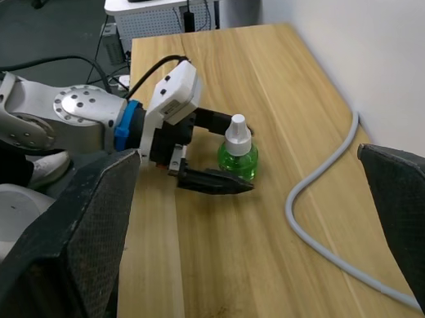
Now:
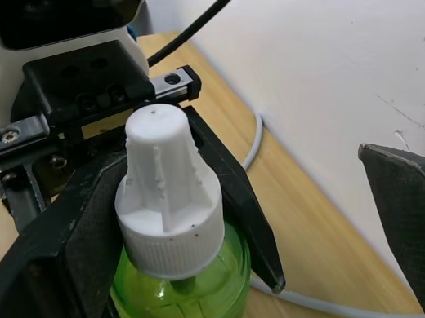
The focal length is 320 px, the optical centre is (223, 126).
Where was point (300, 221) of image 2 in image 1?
hidden
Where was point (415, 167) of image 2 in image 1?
on the gripper
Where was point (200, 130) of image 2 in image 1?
moved
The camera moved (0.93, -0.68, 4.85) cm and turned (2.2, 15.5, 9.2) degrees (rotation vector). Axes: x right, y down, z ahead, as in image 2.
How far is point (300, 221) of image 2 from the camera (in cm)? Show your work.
Match in image 1: hidden, so can't triangulate
Depth ≈ 33.5 cm
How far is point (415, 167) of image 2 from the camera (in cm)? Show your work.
Match in image 1: it moves with the camera, so can't triangulate
Depth ≈ 7.5 cm
